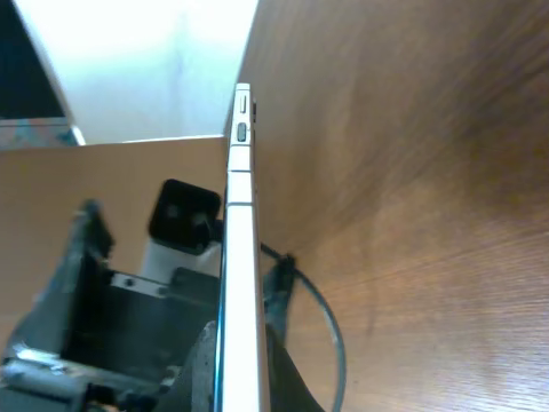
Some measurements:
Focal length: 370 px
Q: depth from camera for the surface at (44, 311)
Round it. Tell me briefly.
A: Estimated at 16 cm.
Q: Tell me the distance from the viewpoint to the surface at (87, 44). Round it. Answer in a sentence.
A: That's 64 cm.
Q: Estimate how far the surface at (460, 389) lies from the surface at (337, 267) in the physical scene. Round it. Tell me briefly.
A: ~18 cm
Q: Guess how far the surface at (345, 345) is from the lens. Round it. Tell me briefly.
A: Roughly 41 cm.
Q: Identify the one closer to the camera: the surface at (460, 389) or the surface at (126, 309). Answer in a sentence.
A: The surface at (126, 309) is closer.
